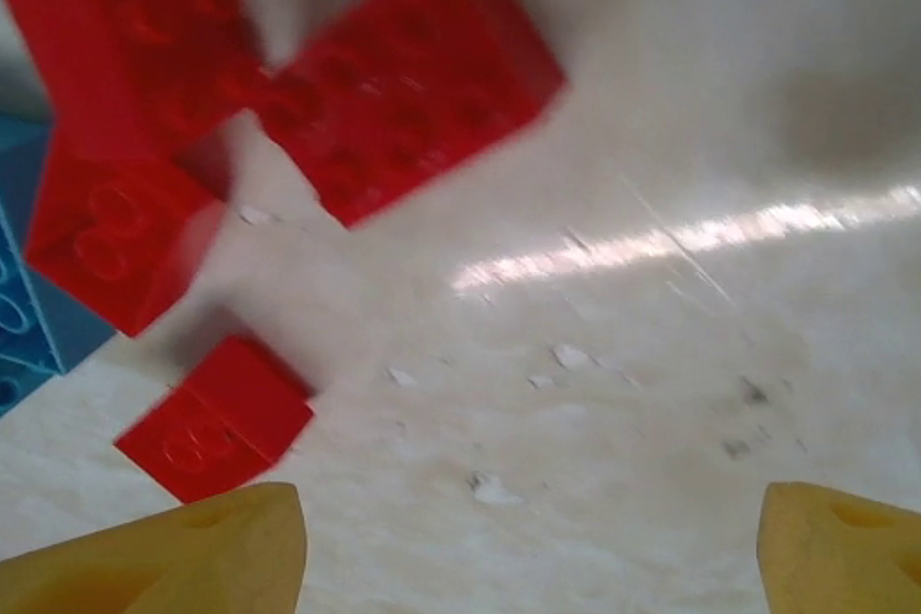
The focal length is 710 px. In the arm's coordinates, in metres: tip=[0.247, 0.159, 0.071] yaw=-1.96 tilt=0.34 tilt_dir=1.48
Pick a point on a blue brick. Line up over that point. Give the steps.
Blue brick: at (0, 298)
Spot straight below the gripper: (628, 268)
Offset right in the image ~ -0.155 m
Offset up in the image ~ -0.023 m
Image right, in the arm's axes = (cos(yaw), sin(yaw)) = (cos(-1.96), sin(-1.96)) = (-0.379, -0.925)
Image up, in the arm's axes = (-sin(yaw), cos(yaw)) = (0.925, -0.379)
Move = offset right * image right + offset up * image up = -0.155 * (-0.379, -0.925) + (-0.023) * (0.925, -0.379) = (0.037, 0.152) m
Target = tip + move = (0.247, 0.159) + (0.037, 0.152) = (0.284, 0.311) m
Length of the move = sqrt(0.037**2 + 0.152**2) = 0.156 m
Lined up already (within 0.02 m)? 0.156 >= 0.02, so no
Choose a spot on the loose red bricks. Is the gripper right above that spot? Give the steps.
Loose red bricks: at (403, 74)
Spot straight below the gripper: (628, 268)
Offset right in the image ~ -0.036 m
Offset up in the image ~ 0.045 m
Image right, in the arm's axes = (cos(yaw), sin(yaw)) = (cos(-1.96), sin(-1.96)) = (-0.379, -0.925)
Image up, in the arm's axes = (-sin(yaw), cos(yaw)) = (0.925, -0.379)
Move = offset right * image right + offset up * image up = -0.036 * (-0.379, -0.925) + 0.045 * (0.925, -0.379) = (0.055, 0.016) m
Target = tip + move = (0.247, 0.159) + (0.055, 0.016) = (0.302, 0.175) m
Length of the move = sqrt(0.055**2 + 0.016**2) = 0.057 m
Lined up (within 0.02 m)? 0.057 >= 0.02, so no
